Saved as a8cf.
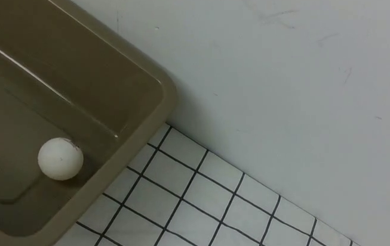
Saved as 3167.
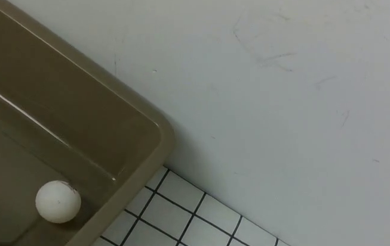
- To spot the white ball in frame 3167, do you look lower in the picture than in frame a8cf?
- yes
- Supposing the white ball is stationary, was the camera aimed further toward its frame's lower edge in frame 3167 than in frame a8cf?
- no
